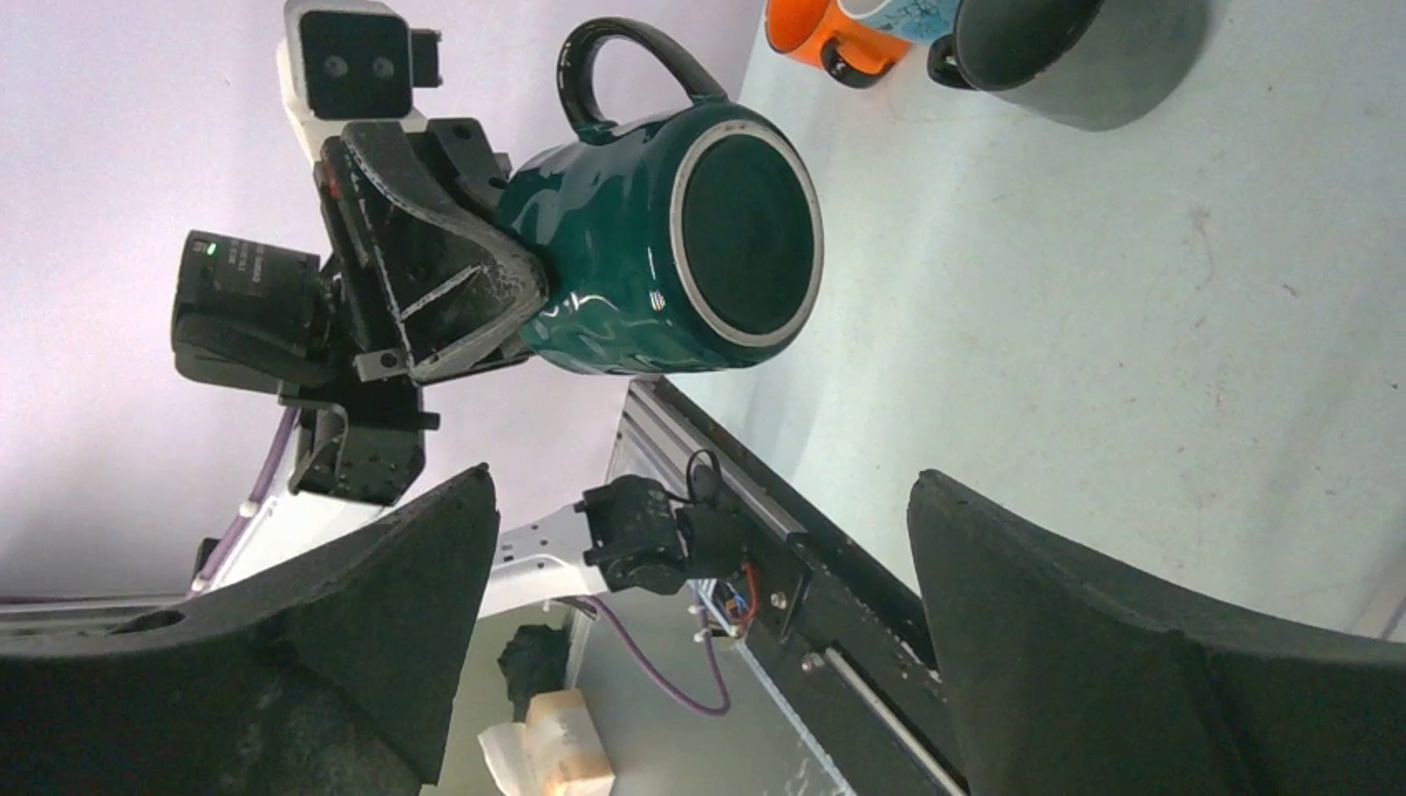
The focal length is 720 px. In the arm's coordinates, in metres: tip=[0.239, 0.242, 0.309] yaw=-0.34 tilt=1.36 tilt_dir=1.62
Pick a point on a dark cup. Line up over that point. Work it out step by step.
Dark cup: at (1086, 62)
Going straight down, the gripper lands at: (1316, 524)
Offset right in the image ≈ -0.024 m
Offset up in the image ≈ 0.210 m
Image right, in the arm's axes = (cos(yaw), sin(yaw)) = (cos(-0.34), sin(-0.34)) = (0.943, -0.333)
Image up, in the arm's axes = (-sin(yaw), cos(yaw)) = (0.333, 0.943)
Move = offset right × image right + offset up × image up = -0.024 × (0.943, -0.333) + 0.210 × (0.333, 0.943) = (0.047, 0.206) m
Goal = tip + move = (0.239, 0.242) + (0.047, 0.206) = (0.286, 0.448) m
Distance to move = √(0.047² + 0.206²) = 0.211 m
Lined up to begin with (within 0.02 m)? 0.211 ≥ 0.02, so no
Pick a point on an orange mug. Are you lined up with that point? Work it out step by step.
Orange mug: at (813, 33)
Going straight down, the gripper lands at: (1316, 524)
Offset right in the image ≈ -0.198 m
Offset up in the image ≈ 0.346 m
Image right, in the arm's axes = (cos(yaw), sin(yaw)) = (cos(-0.34), sin(-0.34)) = (0.943, -0.333)
Image up, in the arm's axes = (-sin(yaw), cos(yaw)) = (0.333, 0.943)
Move = offset right × image right + offset up × image up = -0.198 × (0.943, -0.333) + 0.346 × (0.333, 0.943) = (-0.071, 0.392) m
Goal = tip + move = (0.239, 0.242) + (-0.071, 0.392) = (0.168, 0.634) m
Distance to move = √((-0.071)² + 0.392²) = 0.398 m
Lined up (within 0.02 m)? 0.398 ≥ 0.02, so no
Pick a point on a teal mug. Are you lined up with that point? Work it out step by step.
Teal mug: at (665, 208)
Going straight down, the gripper lands at: (1316, 524)
Offset right in the image ≈ -0.029 m
Offset up in the image ≈ 0.077 m
Image right, in the arm's axes = (cos(yaw), sin(yaw)) = (cos(-0.34), sin(-0.34)) = (0.943, -0.333)
Image up, in the arm's axes = (-sin(yaw), cos(yaw)) = (0.333, 0.943)
Move = offset right × image right + offset up × image up = -0.029 × (0.943, -0.333) + 0.077 × (0.333, 0.943) = (-0.002, 0.082) m
Goal = tip + move = (0.239, 0.242) + (-0.002, 0.082) = (0.237, 0.324) m
Distance to move = √((-0.002)² + 0.082²) = 0.082 m
Lined up (within 0.02 m)? 0.082 ≥ 0.02, so no
